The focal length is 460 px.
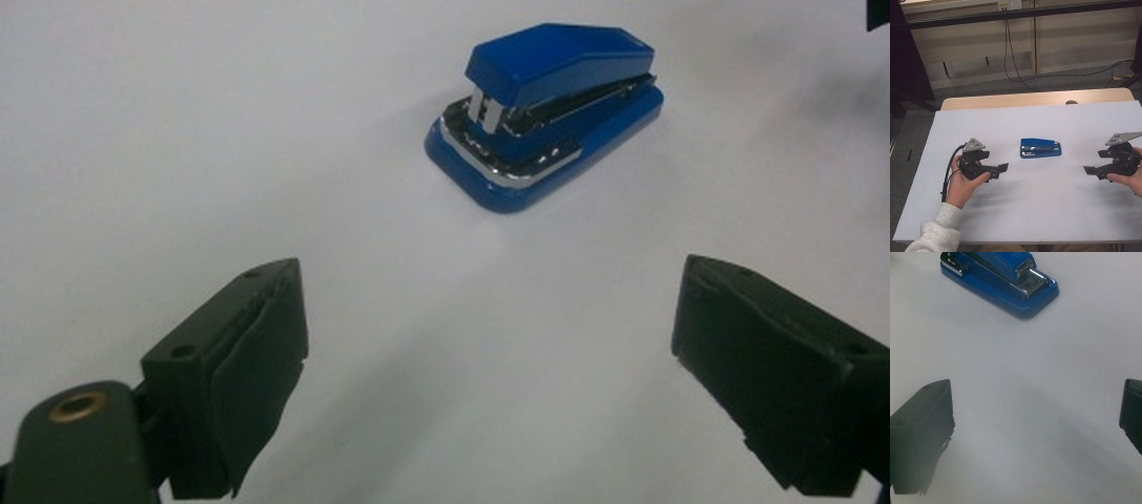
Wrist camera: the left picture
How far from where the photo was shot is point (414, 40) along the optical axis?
255 mm

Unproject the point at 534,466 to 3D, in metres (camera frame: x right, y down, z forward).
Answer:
(0.027, 0.065, 0.137)

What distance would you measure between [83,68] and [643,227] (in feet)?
0.849

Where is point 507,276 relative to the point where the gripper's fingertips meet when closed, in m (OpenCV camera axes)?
(0.014, 0.002, 0.062)

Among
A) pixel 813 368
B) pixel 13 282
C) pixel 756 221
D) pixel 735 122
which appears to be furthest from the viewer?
pixel 735 122

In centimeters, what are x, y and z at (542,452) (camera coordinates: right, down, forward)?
(3.0, 6.2, 14.0)

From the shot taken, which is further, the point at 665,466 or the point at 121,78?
the point at 121,78

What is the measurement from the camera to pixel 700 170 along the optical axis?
0.231m

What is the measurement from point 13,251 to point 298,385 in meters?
0.106

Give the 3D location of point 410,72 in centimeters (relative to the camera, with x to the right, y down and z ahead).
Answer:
(-1.8, -9.4, 23.8)

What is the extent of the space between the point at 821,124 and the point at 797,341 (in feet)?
0.951

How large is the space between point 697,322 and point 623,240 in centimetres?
11.4

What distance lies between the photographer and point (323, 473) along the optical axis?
0.127 metres

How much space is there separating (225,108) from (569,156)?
0.503 ft

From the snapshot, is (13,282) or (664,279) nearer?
(13,282)

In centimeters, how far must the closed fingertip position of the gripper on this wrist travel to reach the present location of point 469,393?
5.0

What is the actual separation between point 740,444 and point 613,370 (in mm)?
46

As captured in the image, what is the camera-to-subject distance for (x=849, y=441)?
0.205 feet

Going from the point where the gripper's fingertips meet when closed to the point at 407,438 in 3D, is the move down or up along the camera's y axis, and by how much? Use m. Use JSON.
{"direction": "down", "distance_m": 0.048}

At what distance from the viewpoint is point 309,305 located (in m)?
0.155

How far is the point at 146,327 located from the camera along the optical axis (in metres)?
0.142

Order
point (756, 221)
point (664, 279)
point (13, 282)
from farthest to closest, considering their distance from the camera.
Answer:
point (756, 221)
point (664, 279)
point (13, 282)

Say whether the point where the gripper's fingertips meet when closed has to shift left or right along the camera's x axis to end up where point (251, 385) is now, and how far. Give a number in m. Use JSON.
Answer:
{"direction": "left", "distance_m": 0.041}

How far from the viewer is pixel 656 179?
8.71 inches

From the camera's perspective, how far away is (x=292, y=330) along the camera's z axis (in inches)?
3.50

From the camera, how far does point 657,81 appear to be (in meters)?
0.274

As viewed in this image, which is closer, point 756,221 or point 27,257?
point 27,257
